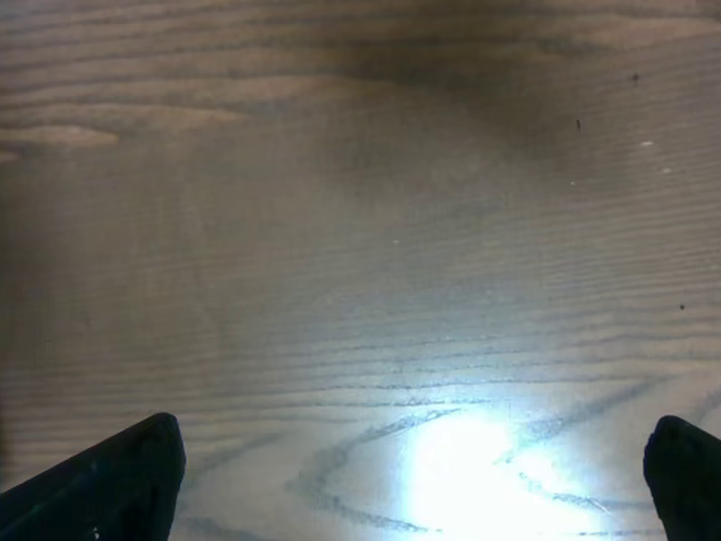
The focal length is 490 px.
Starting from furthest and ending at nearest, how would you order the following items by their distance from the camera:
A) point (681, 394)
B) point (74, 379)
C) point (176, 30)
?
point (74, 379) → point (176, 30) → point (681, 394)

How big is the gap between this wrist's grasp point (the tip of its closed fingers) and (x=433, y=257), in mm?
182

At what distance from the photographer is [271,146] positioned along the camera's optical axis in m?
0.279

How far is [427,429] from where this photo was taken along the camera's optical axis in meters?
0.276

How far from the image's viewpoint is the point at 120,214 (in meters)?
0.295

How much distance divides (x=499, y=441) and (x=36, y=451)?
0.278 meters

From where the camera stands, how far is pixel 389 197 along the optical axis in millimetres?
271

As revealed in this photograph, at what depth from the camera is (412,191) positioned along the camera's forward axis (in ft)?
0.882

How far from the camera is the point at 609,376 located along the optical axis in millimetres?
258

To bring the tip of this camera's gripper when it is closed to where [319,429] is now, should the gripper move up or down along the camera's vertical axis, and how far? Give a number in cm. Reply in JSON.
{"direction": "down", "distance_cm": 5.8}

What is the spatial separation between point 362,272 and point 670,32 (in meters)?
0.210

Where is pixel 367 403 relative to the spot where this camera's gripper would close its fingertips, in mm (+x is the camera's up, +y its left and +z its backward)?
(-42, 4, -186)

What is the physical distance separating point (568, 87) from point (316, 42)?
140 millimetres

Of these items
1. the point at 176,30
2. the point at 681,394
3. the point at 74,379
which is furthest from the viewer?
the point at 74,379

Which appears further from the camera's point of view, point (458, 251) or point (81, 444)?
point (81, 444)

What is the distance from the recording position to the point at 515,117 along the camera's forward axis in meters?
0.257

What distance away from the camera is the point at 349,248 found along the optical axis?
276mm

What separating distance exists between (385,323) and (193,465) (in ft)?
0.472

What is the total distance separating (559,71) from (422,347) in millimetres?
168

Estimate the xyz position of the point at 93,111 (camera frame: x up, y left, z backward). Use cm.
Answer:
(9.0, 15.1, -29.3)

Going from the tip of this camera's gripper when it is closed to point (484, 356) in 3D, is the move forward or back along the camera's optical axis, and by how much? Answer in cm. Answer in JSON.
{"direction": "forward", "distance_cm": 17.4}

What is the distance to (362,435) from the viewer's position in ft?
0.926

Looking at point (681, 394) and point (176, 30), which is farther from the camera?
point (176, 30)

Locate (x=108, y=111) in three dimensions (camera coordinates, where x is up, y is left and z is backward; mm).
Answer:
(90, 142, -292)

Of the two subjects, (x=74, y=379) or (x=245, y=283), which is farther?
(x=74, y=379)

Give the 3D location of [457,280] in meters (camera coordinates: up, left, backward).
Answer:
(-0.006, -0.055, -0.268)

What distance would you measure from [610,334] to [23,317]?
0.341m
